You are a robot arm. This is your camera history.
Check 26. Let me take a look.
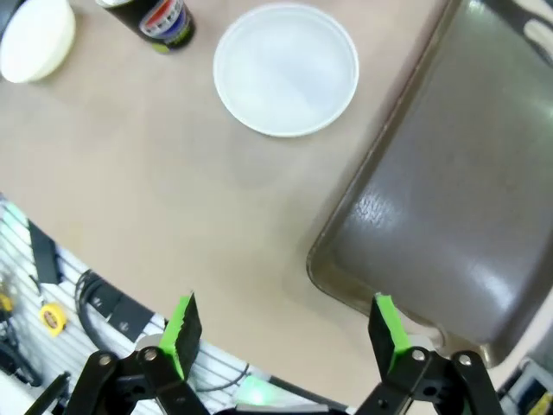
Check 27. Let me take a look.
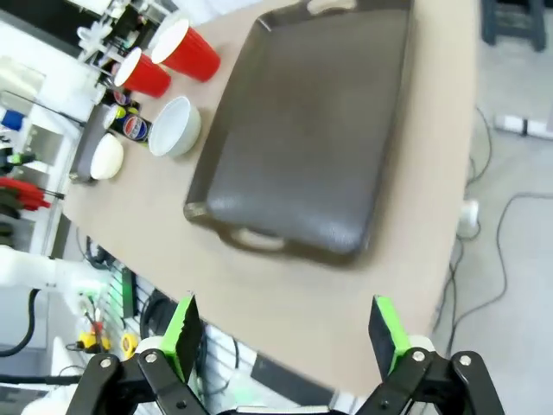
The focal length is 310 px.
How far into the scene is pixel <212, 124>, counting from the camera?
45.9 cm.
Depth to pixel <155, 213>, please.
54.4 cm.
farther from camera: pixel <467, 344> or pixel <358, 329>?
Pixel <467, 344>.
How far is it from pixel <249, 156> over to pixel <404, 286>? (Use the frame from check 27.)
26.7 cm.
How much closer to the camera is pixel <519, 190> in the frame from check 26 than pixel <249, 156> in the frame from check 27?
15.9 cm.
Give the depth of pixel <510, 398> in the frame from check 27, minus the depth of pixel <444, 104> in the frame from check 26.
45.2 cm.
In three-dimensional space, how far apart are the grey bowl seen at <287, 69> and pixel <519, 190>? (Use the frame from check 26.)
27.9 cm.
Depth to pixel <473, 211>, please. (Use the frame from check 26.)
27.6 cm.
